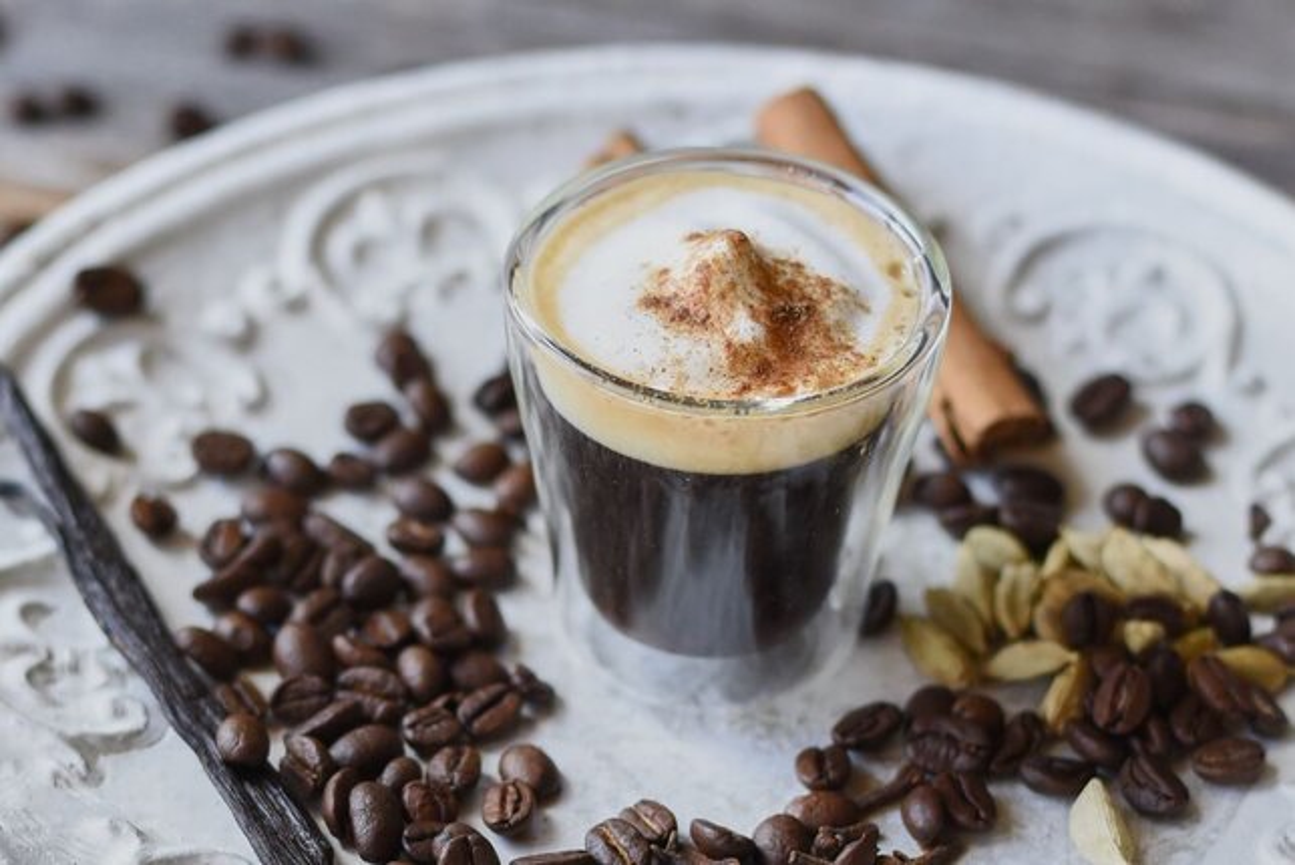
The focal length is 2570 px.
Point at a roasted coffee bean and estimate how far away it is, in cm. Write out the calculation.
Location: (948, 745)
Edges: (907, 739), (992, 751)
Size in pixels = sqrt((992 - 907)^2 + (751 - 739)^2) = 86 px
Real size ≈ 1.2 cm
Distance from the camera = focal length * real size / size in pixels = 2570 * 1.2 / 86 = 35.9 cm
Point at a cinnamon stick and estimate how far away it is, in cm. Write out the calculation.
Location: (970, 351)
Edges: (789, 93), (1014, 443)
Size in pixels = sqrt((1014 - 789)^2 + (443 - 93)^2) = 416 px
Real size ≈ 6.8 cm
Distance from the camera = focal length * real size / size in pixels = 2570 * 6.8 / 416 = 42.0 cm
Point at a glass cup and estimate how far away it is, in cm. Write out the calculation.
Location: (714, 520)
Edges: (698, 693), (743, 153)
Size in pixels = sqrt((743 - 698)^2 + (693 - 153)^2) = 542 px
Real size ≈ 7.9 cm
Distance from the camera = focal length * real size / size in pixels = 2570 * 7.9 / 542 = 37.5 cm
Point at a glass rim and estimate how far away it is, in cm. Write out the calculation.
Location: (757, 167)
Edges: (507, 248), (950, 296)
Size in pixels = sqrt((950 - 507)^2 + (296 - 248)^2) = 446 px
Real size ≈ 6.5 cm
Distance from the camera = focal length * real size / size in pixels = 2570 * 6.5 / 446 = 37.5 cm
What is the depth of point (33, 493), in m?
0.400
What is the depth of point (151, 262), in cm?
44.1
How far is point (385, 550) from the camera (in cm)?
40.4
